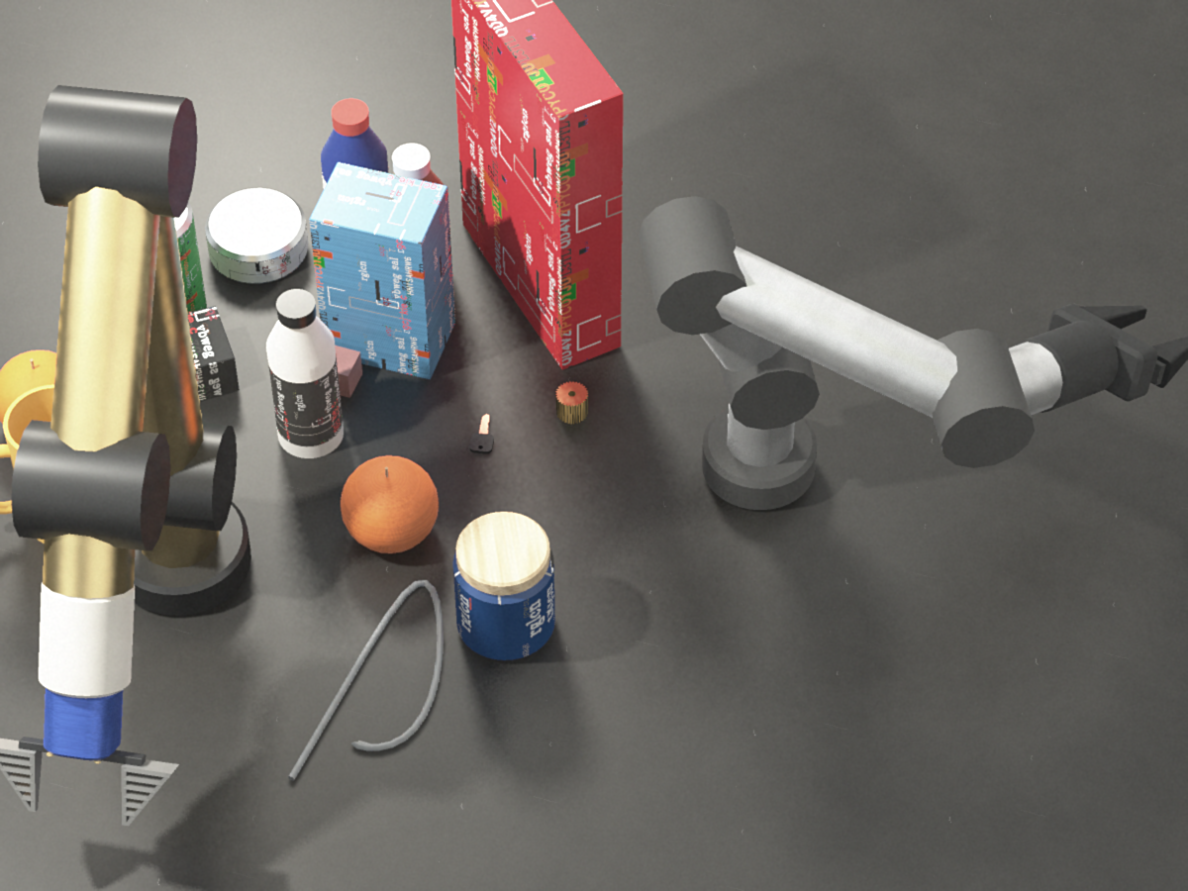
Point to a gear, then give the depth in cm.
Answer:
(571,402), 244.1 cm

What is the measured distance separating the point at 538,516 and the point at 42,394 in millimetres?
398

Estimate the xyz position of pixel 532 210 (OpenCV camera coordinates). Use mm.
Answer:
(-49, -187, 2407)

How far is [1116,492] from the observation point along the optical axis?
241.1 cm

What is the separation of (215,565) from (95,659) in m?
0.28

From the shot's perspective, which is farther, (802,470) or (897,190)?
(897,190)

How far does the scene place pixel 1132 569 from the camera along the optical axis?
2.36 m

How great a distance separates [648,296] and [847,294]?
0.17 meters

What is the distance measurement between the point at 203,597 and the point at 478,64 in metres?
0.47

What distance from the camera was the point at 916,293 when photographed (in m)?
2.55

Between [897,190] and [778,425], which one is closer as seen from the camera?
[778,425]

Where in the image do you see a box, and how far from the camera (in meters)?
(212, 354), 2.449 meters

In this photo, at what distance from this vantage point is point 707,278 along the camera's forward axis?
2183 millimetres

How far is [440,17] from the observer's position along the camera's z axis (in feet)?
9.06

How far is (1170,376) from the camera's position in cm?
230.4

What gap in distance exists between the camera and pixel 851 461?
7.976 ft

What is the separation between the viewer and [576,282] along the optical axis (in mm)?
2418

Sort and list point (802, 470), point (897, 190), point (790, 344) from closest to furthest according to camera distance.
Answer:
point (790, 344) < point (802, 470) < point (897, 190)

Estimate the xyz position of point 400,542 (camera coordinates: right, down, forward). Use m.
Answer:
(-0.150, 0.075, 2.337)
